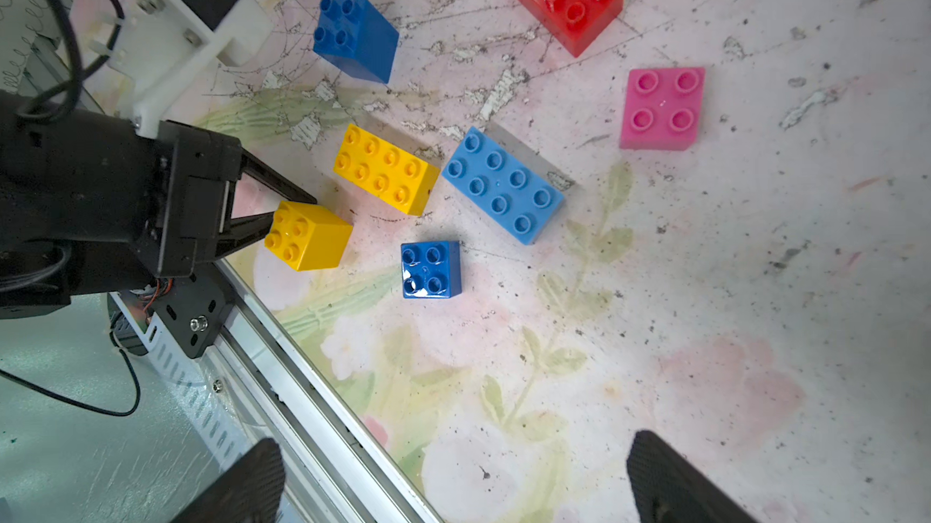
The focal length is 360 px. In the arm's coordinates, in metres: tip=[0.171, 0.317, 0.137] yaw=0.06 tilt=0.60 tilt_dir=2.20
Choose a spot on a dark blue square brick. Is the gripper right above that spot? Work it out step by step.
Dark blue square brick: at (433, 257)
Going straight down, the gripper lands at: (528, 350)
Offset right in the picture ≈ -0.052 m
Offset up in the picture ≈ 0.050 m
Picture right, in the arm's axes = (cos(yaw), sin(yaw)) = (cos(0.06), sin(0.06)) = (0.998, 0.060)
Picture up, in the arm's axes = (-sin(yaw), cos(yaw)) = (-0.060, 0.998)
Move = offset right × picture right + offset up × picture up = -0.052 × (0.998, 0.060) + 0.050 × (-0.060, 0.998) = (-0.055, 0.047) m
Target = tip + move = (0.171, 0.317) + (-0.055, 0.047) = (0.116, 0.364) m
Length of the move = √((-0.055)² + 0.047²) = 0.072 m
Lined up (within 0.02 m)? 0.072 ≥ 0.02, so no
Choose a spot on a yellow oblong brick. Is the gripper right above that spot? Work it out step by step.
Yellow oblong brick: at (375, 165)
Going straight down, the gripper lands at: (528, 350)
Offset right in the picture ≈ -0.091 m
Offset up in the picture ≈ 0.104 m
Picture right, in the arm's axes = (cos(yaw), sin(yaw)) = (cos(0.06), sin(0.06)) = (0.998, 0.060)
Picture up, in the arm's axes = (-sin(yaw), cos(yaw)) = (-0.060, 0.998)
Move = offset right × picture right + offset up × picture up = -0.091 × (0.998, 0.060) + 0.104 × (-0.060, 0.998) = (-0.097, 0.098) m
Target = tip + move = (0.171, 0.317) + (-0.097, 0.098) = (0.074, 0.415) m
Length of the move = √((-0.097)² + 0.098²) = 0.138 m
Lined up (within 0.02 m)? 0.138 ≥ 0.02, so no
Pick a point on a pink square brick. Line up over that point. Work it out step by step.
Pink square brick: at (663, 96)
Going straight down, the gripper lands at: (528, 350)
Offset right in the picture ≈ 0.066 m
Offset up in the picture ≈ 0.120 m
Picture right, in the arm's axes = (cos(yaw), sin(yaw)) = (cos(0.06), sin(0.06)) = (0.998, 0.060)
Picture up, in the arm's axes = (-sin(yaw), cos(yaw)) = (-0.060, 0.998)
Move = offset right × picture right + offset up × picture up = 0.066 × (0.998, 0.060) + 0.120 × (-0.060, 0.998) = (0.059, 0.124) m
Target = tip + move = (0.171, 0.317) + (0.059, 0.124) = (0.230, 0.441) m
Length of the move = √(0.059² + 0.124²) = 0.137 m
Lined up before moving (within 0.02 m)? 0.137 ≥ 0.02, so no
